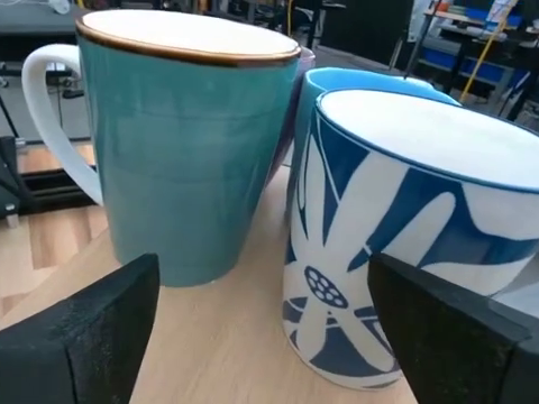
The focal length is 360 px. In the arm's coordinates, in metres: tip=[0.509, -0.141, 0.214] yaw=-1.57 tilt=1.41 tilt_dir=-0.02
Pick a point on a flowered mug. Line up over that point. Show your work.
Flowered mug: at (428, 226)
Where the gripper would land: (240, 397)
Error right in the image ≈ 0.040 m
Error up in the image ≈ -0.002 m
Image right, in the arm's axes = (cos(yaw), sin(yaw)) = (cos(-1.57), sin(-1.57)) = (0.001, -1.000)
Image up, in the arm's axes = (-sin(yaw), cos(yaw)) = (1.000, 0.001)
Move = error right × image right + error up × image up = 0.040 × (0.001, -1.000) + (-0.002) × (1.000, 0.001) = (-0.002, -0.040) m
New position = tip + move = (0.509, -0.141) + (-0.002, -0.040) = (0.507, -0.181) m
Length of the move = √((-0.002)² + (-0.040)²) = 0.040 m
Lined up to begin with (within 0.02 m)? 0.040 ≥ 0.02, so no
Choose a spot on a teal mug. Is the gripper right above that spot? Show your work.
Teal mug: at (182, 147)
Where the gripper would land: (240, 397)
Error right in the image ≈ -0.034 m
Error up in the image ≈ 0.054 m
Image right, in the arm's axes = (cos(yaw), sin(yaw)) = (cos(-1.57), sin(-1.57)) = (0.001, -1.000)
Image up, in the arm's axes = (-sin(yaw), cos(yaw)) = (1.000, 0.001)
Move = error right × image right + error up × image up = -0.034 × (0.001, -1.000) + 0.054 × (1.000, 0.001) = (0.054, 0.034) m
New position = tip + move = (0.509, -0.141) + (0.054, 0.034) = (0.563, -0.107) m
Length of the move = √(0.054² + 0.034²) = 0.064 m
Lined up (within 0.02 m)? 0.064 ≥ 0.02, so no
